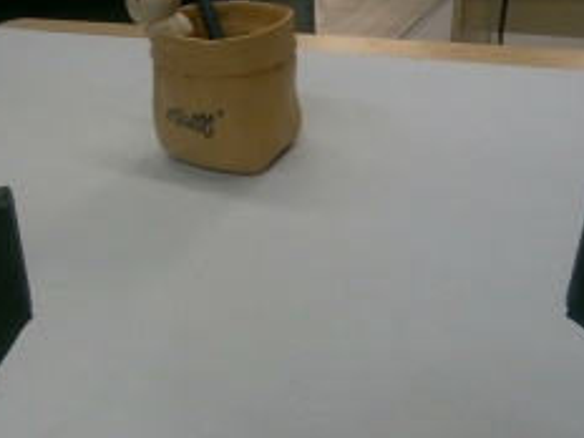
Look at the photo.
**Teleop here, how wide is the tan cup so I can set the jaws? (Unit: centimetres)**
The real width of the tan cup is roughly 7.5 cm.

**What distance separates the pen @ (x=205, y=3) from the camera? (Unit: centimetres)**
The distance between the camera and the pen @ (x=205, y=3) comes out to 30.6 cm.

**Along the viewing direction, how far away is the tan cup? (Unit: centimetres)**
The estimated depth of the tan cup from the camera is 27.7 cm.

